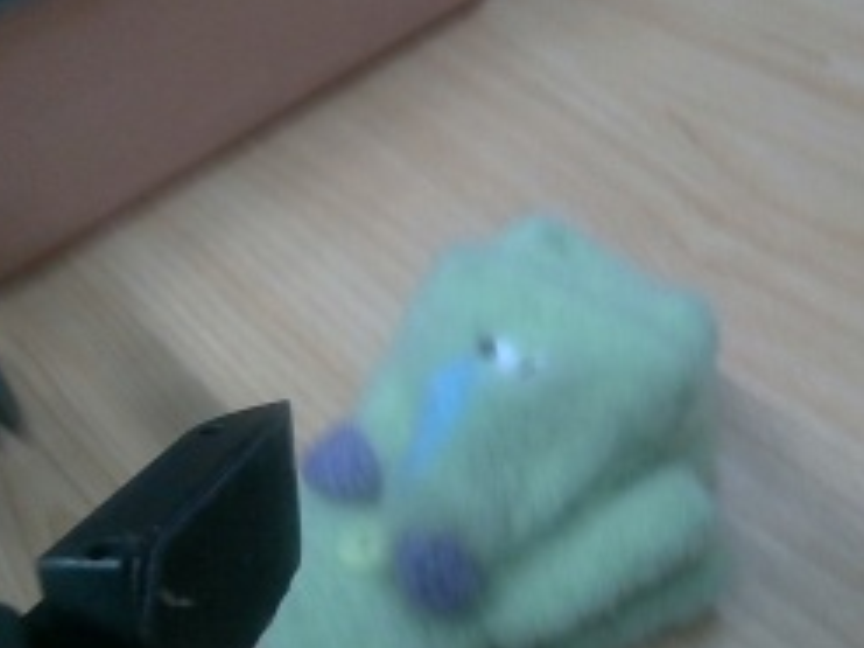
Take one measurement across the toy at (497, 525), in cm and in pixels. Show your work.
Physical size ≈ 7.7 cm
Opposite edges: (347, 420), (654, 635)
Size in pixels = √((654 - 347)² + (635 - 420)²) = 375 px
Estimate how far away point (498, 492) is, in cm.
14.1
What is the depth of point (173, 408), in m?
0.214
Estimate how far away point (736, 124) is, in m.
0.255
